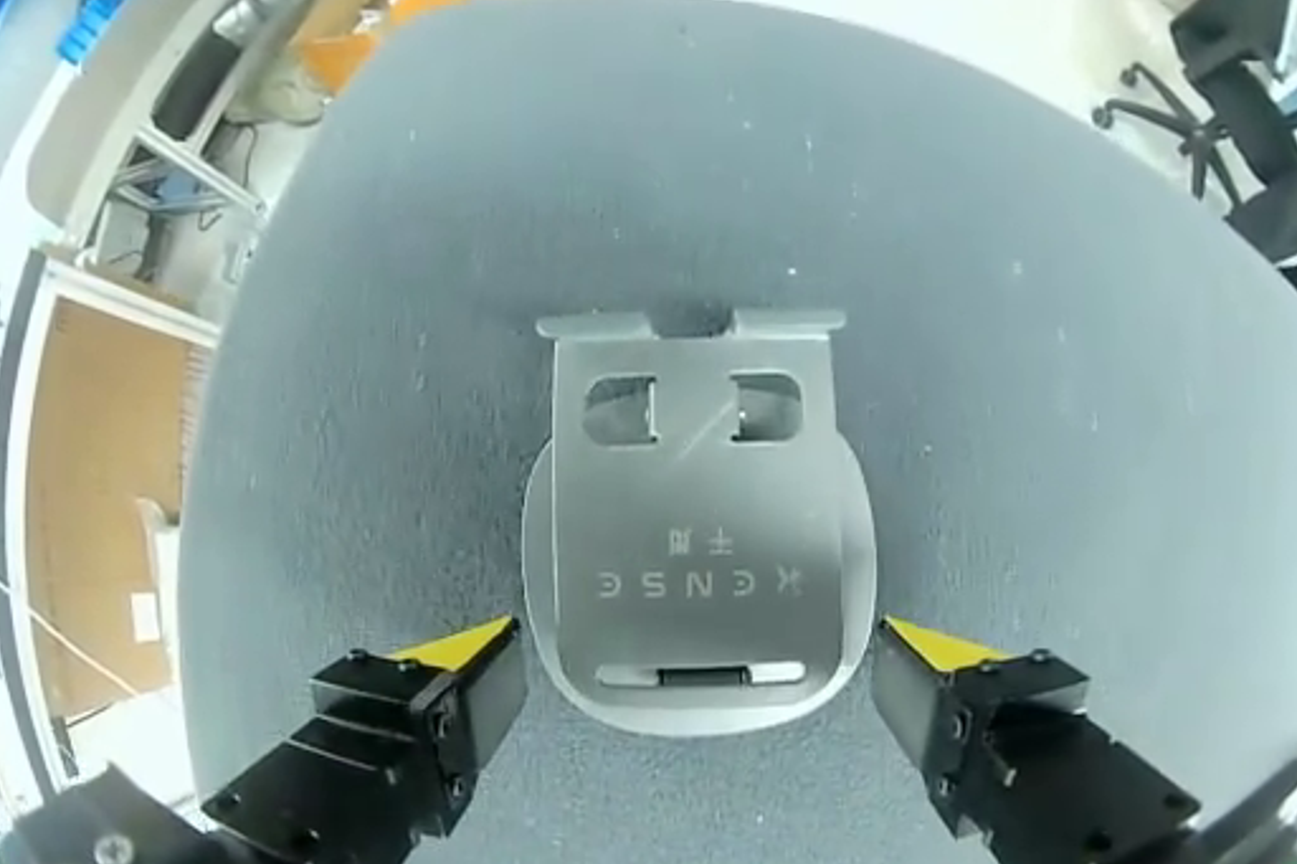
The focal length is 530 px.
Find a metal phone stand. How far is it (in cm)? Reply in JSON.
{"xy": [692, 502], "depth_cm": 10.7}
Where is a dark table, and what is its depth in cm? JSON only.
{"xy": [1080, 399], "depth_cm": 12.9}
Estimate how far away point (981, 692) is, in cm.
6.7
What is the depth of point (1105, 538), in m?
0.125
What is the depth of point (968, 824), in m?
0.059
